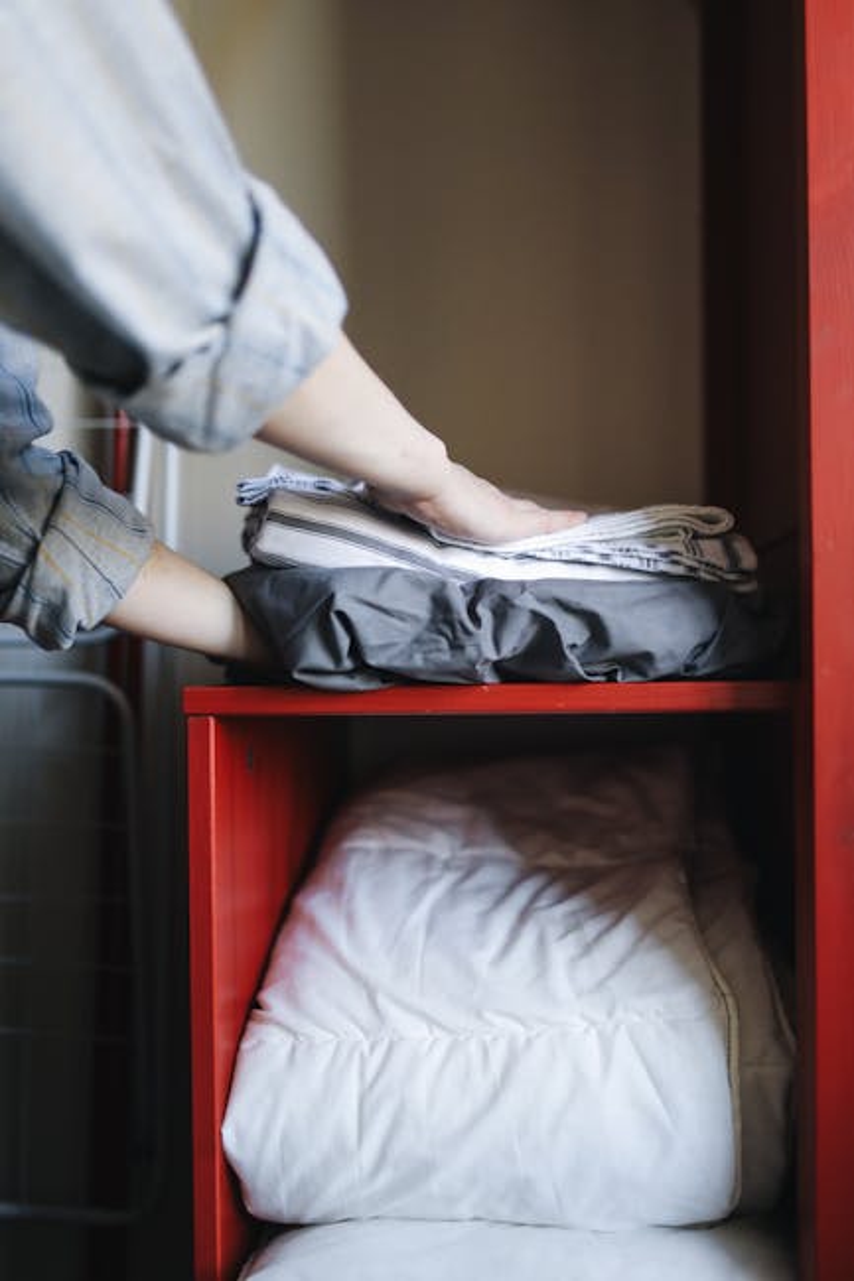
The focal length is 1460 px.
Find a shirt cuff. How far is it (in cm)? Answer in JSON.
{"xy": [251, 339], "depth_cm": 75.0}
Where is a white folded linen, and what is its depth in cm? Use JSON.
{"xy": [499, 1011], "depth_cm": 101.5}
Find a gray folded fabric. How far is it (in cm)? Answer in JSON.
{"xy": [503, 629], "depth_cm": 96.1}
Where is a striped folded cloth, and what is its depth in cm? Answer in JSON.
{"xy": [415, 546], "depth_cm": 100.9}
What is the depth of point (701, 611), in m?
0.994
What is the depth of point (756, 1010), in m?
1.006
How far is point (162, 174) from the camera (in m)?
0.728
